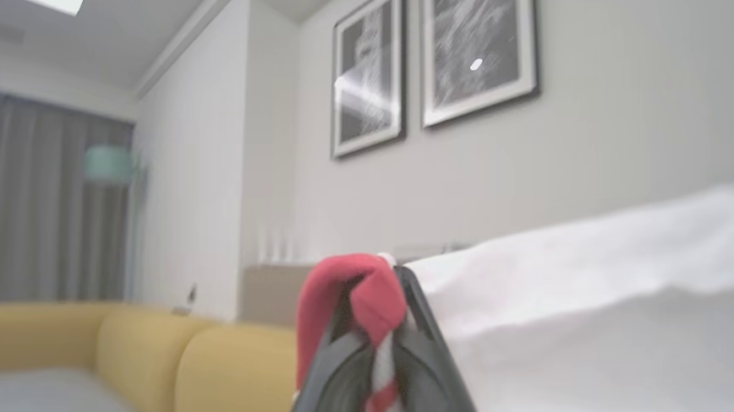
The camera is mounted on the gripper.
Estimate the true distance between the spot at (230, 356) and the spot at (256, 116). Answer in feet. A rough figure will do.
4
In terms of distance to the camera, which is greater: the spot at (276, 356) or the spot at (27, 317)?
spot at (27, 317)
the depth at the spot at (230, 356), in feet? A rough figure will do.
4
